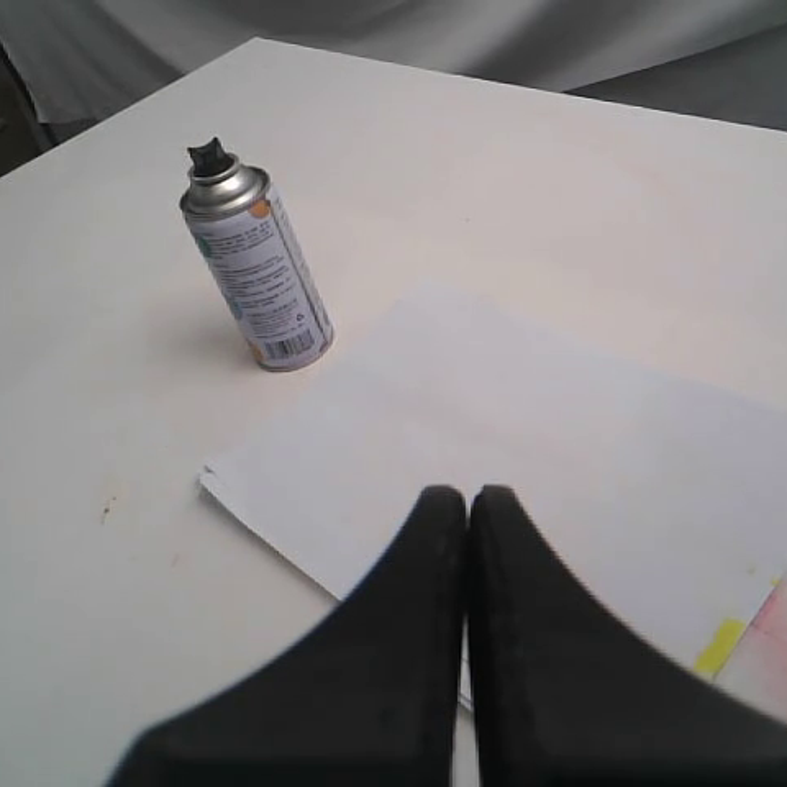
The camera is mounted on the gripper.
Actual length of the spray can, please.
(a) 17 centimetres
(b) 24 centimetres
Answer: a
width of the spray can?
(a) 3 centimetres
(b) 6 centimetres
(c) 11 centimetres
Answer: b
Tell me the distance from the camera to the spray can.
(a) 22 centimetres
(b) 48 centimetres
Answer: b
